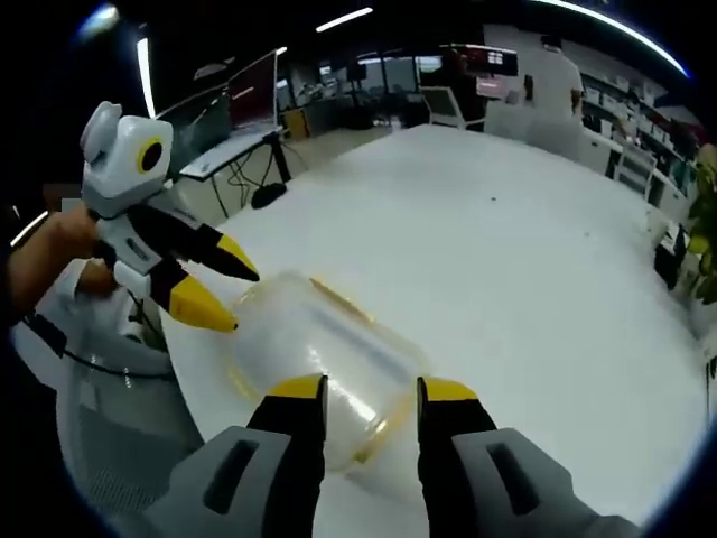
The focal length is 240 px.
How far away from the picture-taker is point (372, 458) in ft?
0.51

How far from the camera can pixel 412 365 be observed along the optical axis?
212 mm

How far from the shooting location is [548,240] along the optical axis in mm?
301

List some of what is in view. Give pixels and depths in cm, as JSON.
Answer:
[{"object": "container", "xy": [319, 359], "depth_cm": 23.0}]

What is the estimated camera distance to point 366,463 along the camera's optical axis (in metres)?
0.15

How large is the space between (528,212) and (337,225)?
0.35 meters

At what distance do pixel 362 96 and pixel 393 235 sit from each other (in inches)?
184.23

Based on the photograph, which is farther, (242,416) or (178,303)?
(242,416)

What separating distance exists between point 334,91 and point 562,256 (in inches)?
200.16

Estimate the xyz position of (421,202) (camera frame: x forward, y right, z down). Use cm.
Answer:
(41.4, 10.0, -12.9)

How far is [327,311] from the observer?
27.3 cm

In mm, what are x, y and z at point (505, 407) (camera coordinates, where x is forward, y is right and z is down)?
(163, 126, 123)

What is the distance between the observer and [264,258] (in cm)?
36.3

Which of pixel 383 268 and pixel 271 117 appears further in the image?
pixel 271 117

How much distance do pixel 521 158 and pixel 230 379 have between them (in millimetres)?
865

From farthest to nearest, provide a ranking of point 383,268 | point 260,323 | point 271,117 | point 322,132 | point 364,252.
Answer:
point 322,132 → point 271,117 → point 364,252 → point 383,268 → point 260,323

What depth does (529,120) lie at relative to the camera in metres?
0.65

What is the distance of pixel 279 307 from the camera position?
28.6 cm
